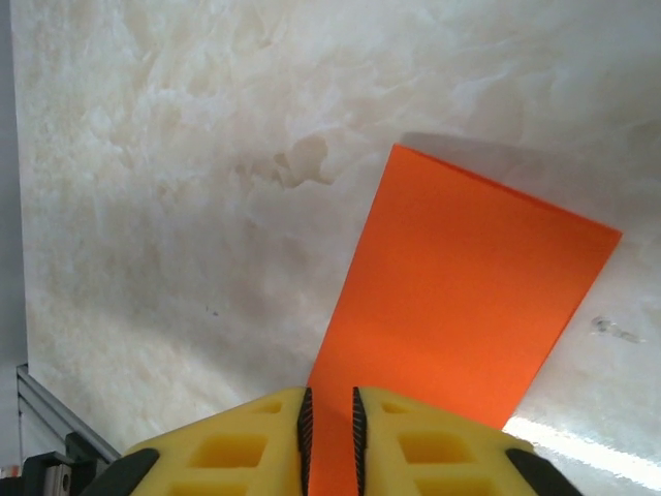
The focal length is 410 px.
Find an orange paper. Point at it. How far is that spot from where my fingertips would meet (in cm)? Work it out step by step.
Where the fingertips would meet: at (333, 406), depth ≈ 9.3 cm
Orange paper: at (471, 273), depth ≈ 16.1 cm
Ahead = object depth - fingertip depth = 16.1 - 9.3 = 6.8 cm
Right of the fingertips ≈ 5.5 cm
Down from the fingertips ≈ -2.7 cm
Distance = √(ahead² + right² + down²) = √(6.8² + 5.5² + (-2.7)²) = 9.2 cm
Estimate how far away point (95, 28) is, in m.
0.374
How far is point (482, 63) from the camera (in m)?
0.163
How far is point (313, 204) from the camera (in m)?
0.224
